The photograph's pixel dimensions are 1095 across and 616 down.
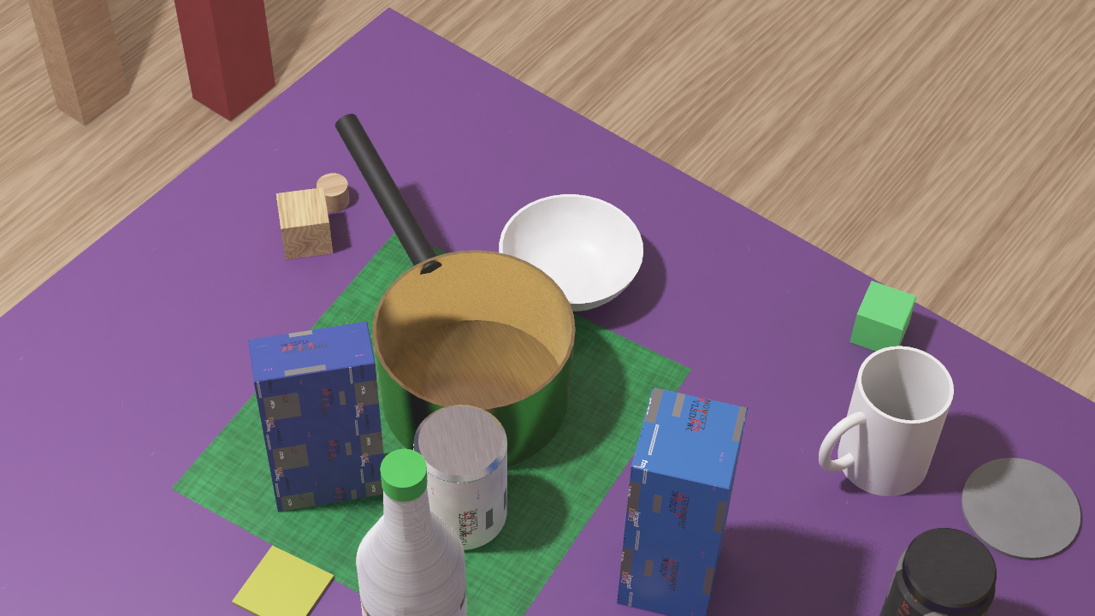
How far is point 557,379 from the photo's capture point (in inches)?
57.02

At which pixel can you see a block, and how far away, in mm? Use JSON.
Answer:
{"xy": [882, 317], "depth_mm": 1554}

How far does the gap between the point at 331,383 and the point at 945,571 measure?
48.5 centimetres

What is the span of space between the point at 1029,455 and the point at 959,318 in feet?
3.891

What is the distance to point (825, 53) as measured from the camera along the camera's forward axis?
3039 mm

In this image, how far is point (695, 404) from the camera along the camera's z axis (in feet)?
4.257

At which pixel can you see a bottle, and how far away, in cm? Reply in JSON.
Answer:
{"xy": [410, 549], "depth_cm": 118.0}

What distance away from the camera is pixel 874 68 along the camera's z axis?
3019 millimetres

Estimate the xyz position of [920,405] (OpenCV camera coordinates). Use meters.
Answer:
(0.317, 0.082, 1.491)

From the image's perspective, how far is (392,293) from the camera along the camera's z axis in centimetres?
150.0

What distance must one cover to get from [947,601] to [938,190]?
64.29 inches

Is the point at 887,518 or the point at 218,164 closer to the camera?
the point at 887,518

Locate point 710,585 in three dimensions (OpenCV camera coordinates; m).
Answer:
(0.126, 0.215, 1.360)

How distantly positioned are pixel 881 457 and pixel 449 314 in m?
0.404

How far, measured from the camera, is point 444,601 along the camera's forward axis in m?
1.215

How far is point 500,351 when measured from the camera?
5.151 feet

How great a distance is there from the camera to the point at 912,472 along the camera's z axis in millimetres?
1464

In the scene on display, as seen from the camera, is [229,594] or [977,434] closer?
[229,594]

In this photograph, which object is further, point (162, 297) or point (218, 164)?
point (218, 164)
